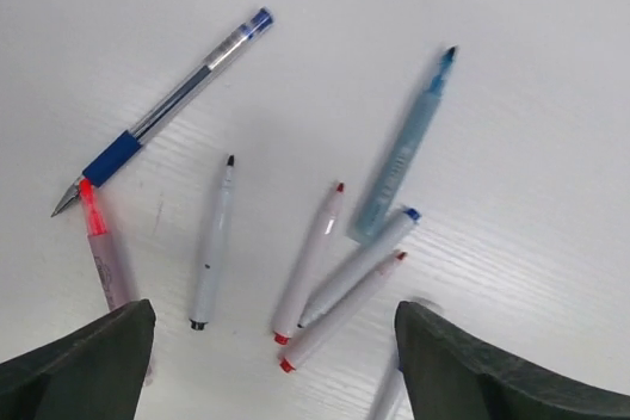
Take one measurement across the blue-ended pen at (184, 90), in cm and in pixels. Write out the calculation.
Real span: about 13.7 cm
Opposite edges: (52, 215), (268, 12)
Apparent span = sqrt((268 - 52)^2 + (215 - 12)^2) = 296 px
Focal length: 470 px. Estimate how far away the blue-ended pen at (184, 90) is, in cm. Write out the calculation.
Depth = focal length * real span / apparent span = 470 * 13.7 / 296 = 21.8 cm
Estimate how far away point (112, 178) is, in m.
0.220
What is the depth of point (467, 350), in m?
0.098
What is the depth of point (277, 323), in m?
0.242
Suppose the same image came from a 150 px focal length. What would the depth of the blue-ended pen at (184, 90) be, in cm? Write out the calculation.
Depth = focal length * real span / apparent span = 150 * 13.7 / 296 = 6.9 cm
